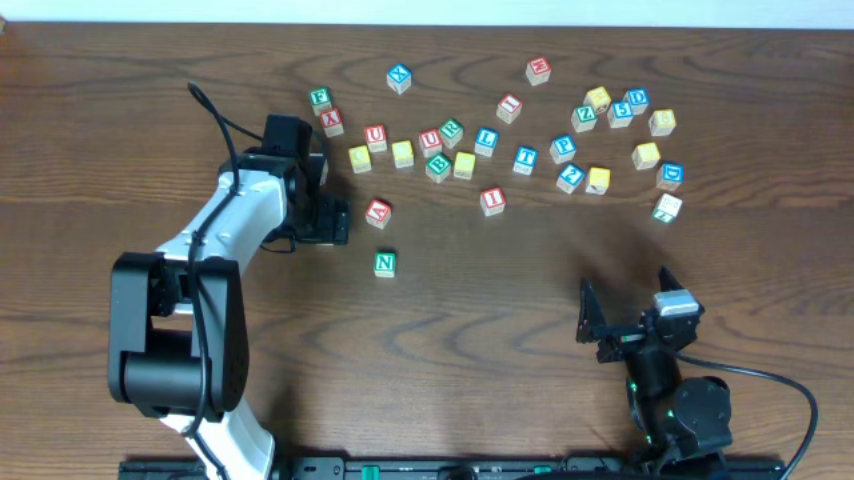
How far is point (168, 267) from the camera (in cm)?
48.8
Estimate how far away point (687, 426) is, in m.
0.59
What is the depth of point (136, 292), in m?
0.47
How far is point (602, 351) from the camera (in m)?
0.73
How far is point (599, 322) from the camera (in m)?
0.70
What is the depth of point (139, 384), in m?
0.47
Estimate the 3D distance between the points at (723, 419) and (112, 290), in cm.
55.9
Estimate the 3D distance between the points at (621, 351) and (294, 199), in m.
0.41
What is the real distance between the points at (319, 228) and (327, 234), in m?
0.01
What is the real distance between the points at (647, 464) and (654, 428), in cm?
4.1
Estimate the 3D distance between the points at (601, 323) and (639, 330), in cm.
4.4
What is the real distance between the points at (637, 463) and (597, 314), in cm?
18.4
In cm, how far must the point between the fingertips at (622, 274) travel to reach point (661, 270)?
4.8
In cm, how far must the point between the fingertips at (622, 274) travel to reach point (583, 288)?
5.4
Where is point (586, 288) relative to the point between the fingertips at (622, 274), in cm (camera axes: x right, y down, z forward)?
-5.1, 1.7, -2.1
